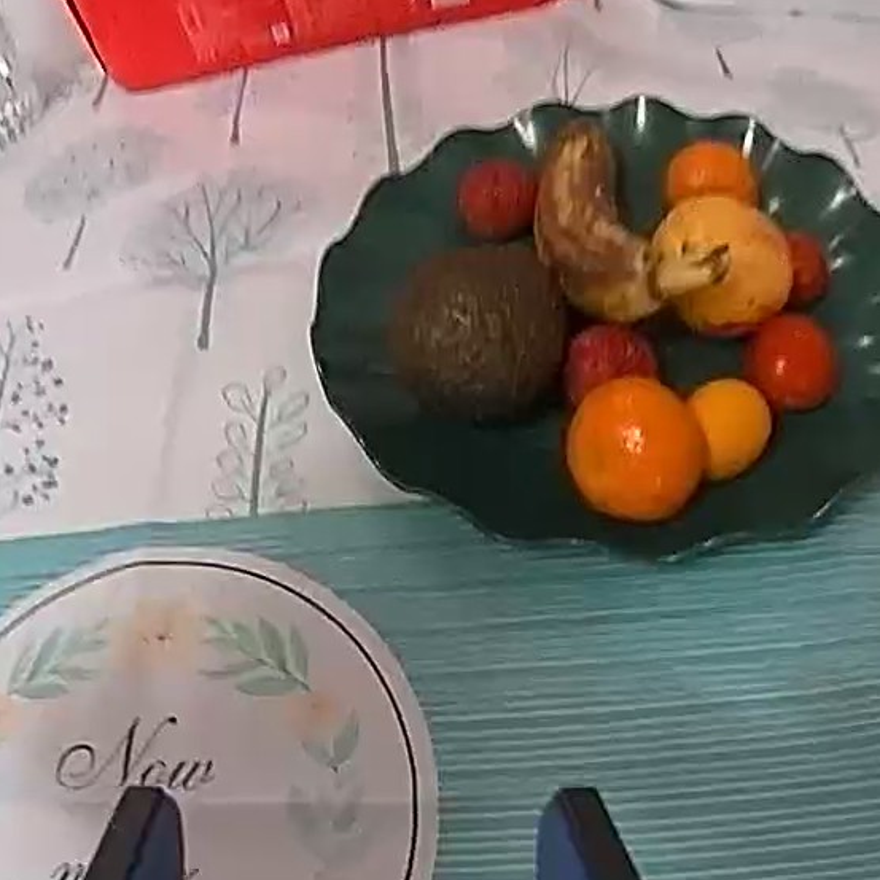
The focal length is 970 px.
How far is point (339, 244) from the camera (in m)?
0.394
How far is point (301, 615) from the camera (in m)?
0.338
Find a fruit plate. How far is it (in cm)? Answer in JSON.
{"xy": [500, 478], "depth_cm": 33.0}
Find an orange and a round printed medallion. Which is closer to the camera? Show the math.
Orange: at (634, 435), depth ≈ 29.5 cm
Round printed medallion: at (217, 680), depth ≈ 33.2 cm
Compare the depths: 29.5 < 33.2
Closer: orange
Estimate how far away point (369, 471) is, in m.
0.363
